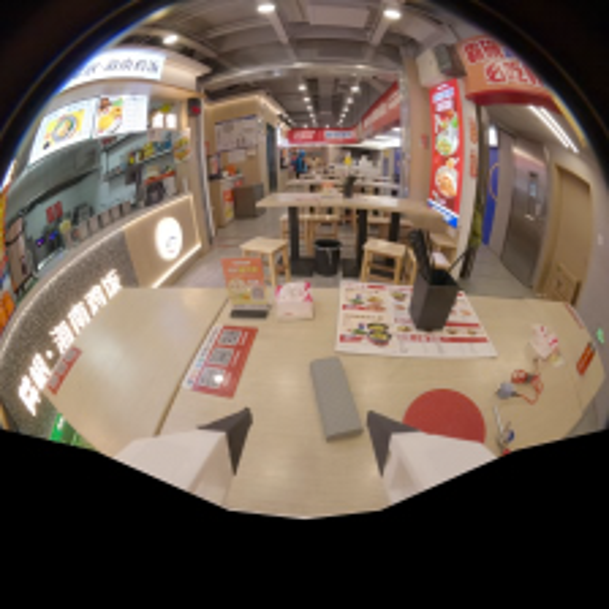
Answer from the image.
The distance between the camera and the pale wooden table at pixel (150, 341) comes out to 0.524 metres.
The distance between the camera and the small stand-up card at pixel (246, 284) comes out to 0.569 metres.
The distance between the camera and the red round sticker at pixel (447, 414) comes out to 0.335 metres.
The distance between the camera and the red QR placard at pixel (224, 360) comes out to 0.484 metres.
